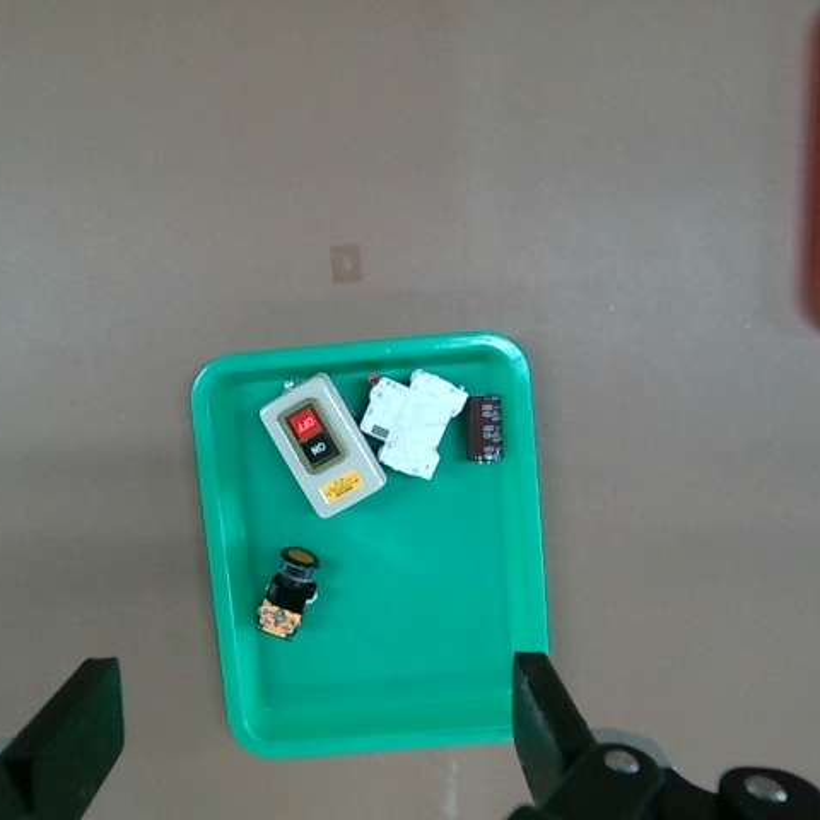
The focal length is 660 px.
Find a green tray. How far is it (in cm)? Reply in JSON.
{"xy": [397, 661], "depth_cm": 55.8}
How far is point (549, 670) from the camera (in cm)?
13.8
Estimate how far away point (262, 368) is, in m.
0.515
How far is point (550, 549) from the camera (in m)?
0.547
